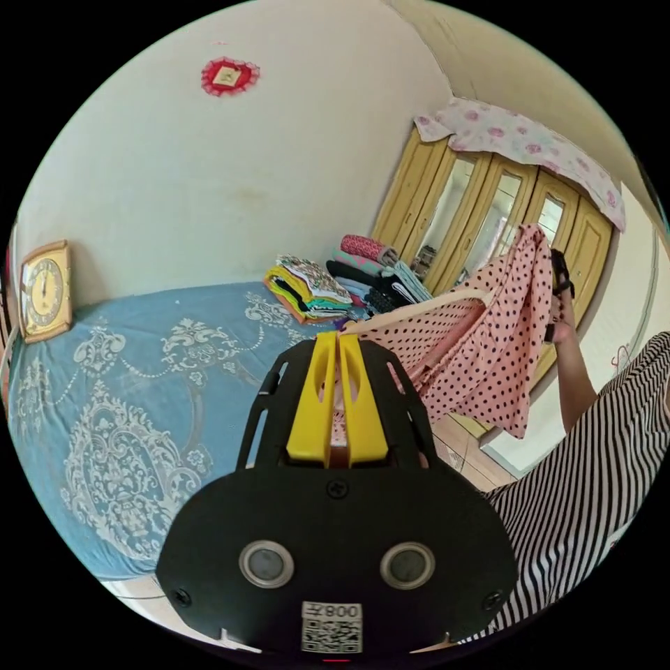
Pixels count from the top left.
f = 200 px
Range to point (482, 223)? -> approx. 45.4 inches
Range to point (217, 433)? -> approx. 17.7 inches
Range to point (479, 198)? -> approx. 42.8 inches
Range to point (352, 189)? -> approx. 52.2 inches
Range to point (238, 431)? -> approx. 18.9 inches
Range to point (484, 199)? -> approx. 41.8 inches
